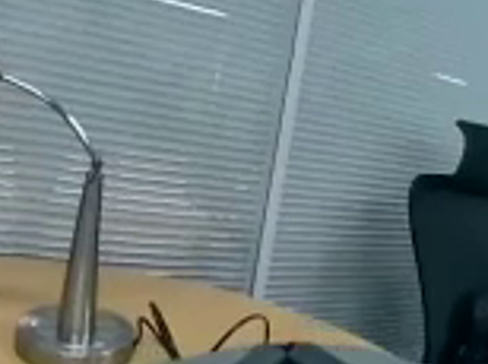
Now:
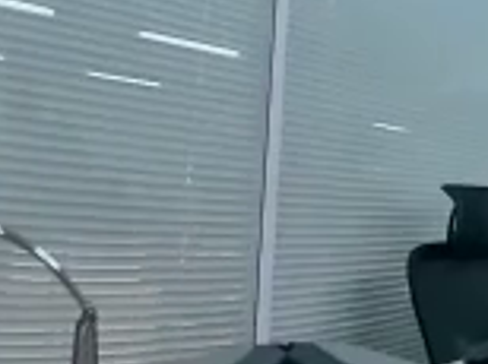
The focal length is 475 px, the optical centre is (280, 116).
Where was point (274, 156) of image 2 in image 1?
[301, 75]
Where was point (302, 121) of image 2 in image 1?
[332, 47]
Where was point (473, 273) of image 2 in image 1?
[477, 211]
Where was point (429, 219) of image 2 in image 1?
[443, 155]
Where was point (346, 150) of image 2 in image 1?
[373, 79]
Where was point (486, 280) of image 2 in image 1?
out of view
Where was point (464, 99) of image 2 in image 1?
out of view
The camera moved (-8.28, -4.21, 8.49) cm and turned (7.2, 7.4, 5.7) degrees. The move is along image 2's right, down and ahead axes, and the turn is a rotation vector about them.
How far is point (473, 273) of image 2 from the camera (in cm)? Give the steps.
Match in image 1: (477, 211)
Lens distortion: too large to triangulate
Estimated depth ~ 106.3 cm
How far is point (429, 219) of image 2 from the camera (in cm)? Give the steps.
Match in image 1: (443, 155)
Lens distortion: too large to triangulate
Estimated depth ~ 132.9 cm
